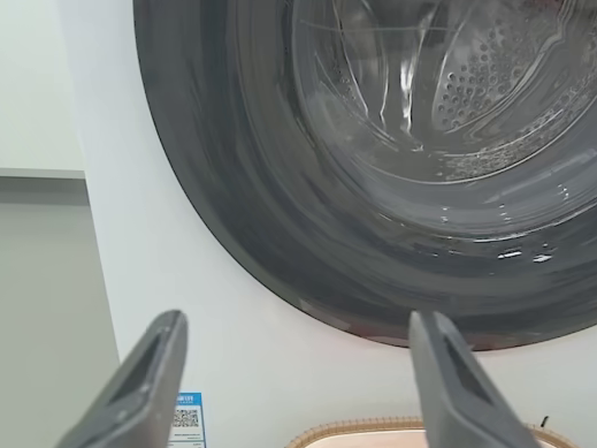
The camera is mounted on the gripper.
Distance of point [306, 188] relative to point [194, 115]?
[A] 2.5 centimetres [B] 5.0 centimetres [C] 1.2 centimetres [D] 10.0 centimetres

D

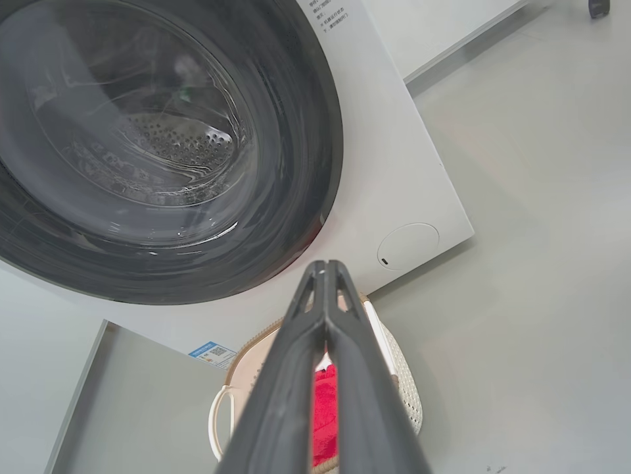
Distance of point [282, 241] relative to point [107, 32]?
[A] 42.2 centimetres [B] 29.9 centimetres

B

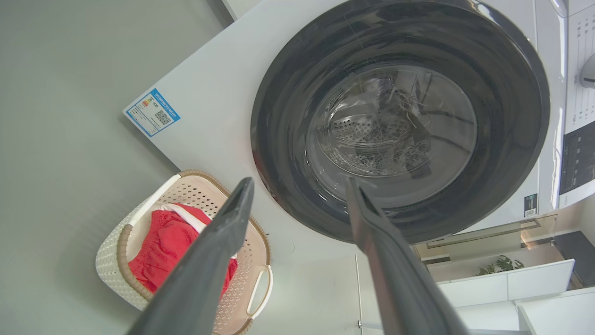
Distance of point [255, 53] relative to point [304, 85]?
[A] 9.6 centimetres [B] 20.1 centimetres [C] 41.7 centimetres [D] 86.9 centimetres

A

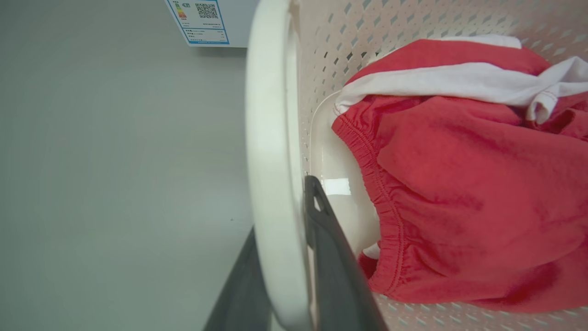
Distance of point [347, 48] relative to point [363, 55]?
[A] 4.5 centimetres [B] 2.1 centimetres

B

